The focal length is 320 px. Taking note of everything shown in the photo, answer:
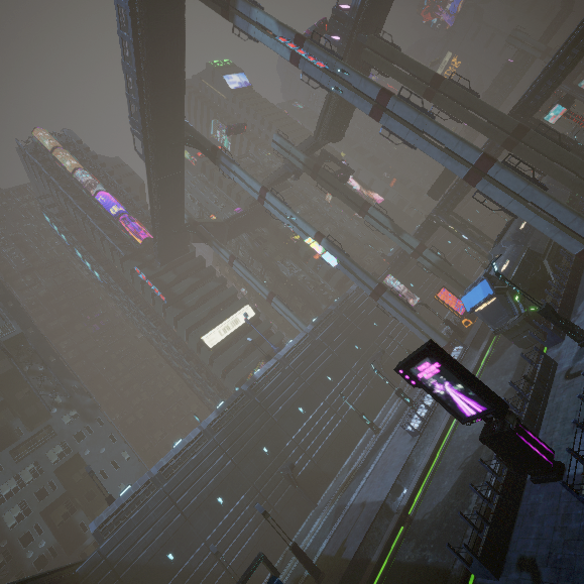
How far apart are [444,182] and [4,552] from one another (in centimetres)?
7053

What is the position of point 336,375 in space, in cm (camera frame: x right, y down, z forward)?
(569, 1079, 4157)

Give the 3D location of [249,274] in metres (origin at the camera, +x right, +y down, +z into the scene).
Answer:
(-6.67, -2.66, 50.58)

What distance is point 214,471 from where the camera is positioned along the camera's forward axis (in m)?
31.8

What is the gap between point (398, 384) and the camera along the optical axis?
42185mm

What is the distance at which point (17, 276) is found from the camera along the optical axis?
7765 cm

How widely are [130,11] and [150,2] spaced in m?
2.00

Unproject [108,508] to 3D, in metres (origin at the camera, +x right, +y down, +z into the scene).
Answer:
(-16.42, 19.40, 28.84)

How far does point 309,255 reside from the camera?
6711 centimetres

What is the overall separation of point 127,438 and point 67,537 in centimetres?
2752

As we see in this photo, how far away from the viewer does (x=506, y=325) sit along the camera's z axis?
2100 cm

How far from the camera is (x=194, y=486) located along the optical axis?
30654mm

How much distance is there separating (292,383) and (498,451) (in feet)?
94.6

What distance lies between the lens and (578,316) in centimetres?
1815

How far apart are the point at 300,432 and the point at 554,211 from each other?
1200 inches

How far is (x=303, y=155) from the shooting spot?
4571 centimetres

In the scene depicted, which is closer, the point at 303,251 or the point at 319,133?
the point at 319,133

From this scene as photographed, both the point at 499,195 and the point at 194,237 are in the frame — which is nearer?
the point at 499,195

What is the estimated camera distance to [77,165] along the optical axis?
213 feet

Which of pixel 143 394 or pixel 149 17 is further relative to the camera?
pixel 143 394

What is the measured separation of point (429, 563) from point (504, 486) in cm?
635

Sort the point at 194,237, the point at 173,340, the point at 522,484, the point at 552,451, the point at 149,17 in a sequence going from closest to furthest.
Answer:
the point at 552,451
the point at 522,484
the point at 149,17
the point at 173,340
the point at 194,237

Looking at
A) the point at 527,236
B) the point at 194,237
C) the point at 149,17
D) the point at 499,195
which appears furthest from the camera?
the point at 194,237
